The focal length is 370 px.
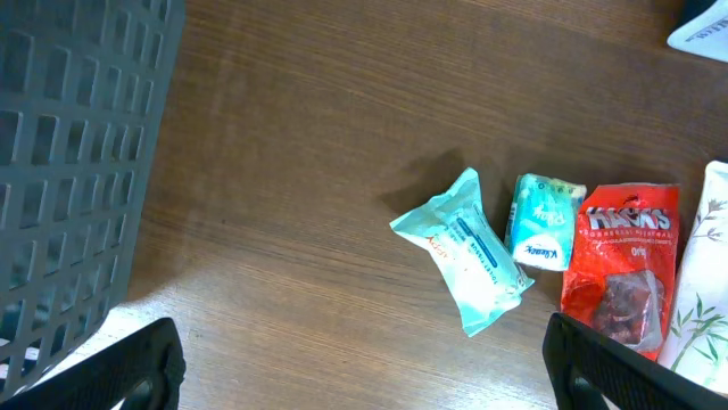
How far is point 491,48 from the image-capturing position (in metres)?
0.325

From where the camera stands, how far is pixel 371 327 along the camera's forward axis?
356 millimetres

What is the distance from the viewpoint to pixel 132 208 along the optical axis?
32.7 cm

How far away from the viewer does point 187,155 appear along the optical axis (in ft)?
1.128

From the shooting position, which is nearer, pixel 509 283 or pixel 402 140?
pixel 509 283

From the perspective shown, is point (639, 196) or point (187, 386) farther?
point (187, 386)

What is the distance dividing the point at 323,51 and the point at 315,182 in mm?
118

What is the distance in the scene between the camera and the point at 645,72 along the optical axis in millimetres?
323

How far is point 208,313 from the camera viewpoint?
1.182 feet

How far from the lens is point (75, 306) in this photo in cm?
26.9

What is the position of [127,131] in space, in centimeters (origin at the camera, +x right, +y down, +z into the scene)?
(-18.1, -5.7, 27.9)

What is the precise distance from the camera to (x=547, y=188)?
307 millimetres

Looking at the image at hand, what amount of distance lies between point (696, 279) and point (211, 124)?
0.454 metres

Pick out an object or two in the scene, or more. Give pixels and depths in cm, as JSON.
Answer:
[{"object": "scanner", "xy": [703, 27], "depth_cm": 28.3}]

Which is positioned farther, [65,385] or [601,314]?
[601,314]

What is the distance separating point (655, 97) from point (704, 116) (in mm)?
47

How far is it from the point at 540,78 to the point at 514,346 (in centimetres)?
25.1

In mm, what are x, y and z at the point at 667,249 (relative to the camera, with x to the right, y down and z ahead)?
(260, 38, 315)
